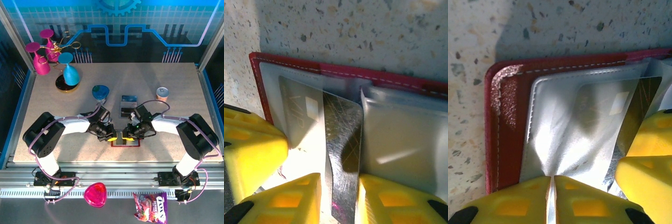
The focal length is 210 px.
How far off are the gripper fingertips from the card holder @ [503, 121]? 1.8 inches
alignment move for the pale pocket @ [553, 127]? right 0.0 inches, up 1.2 inches
